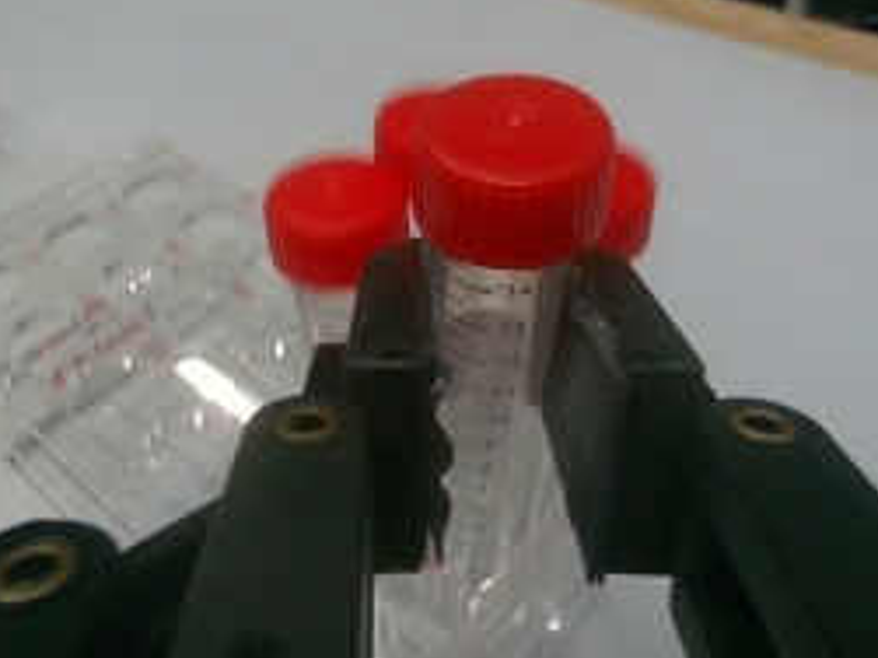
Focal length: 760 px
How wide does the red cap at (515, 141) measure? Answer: 0.019 m.
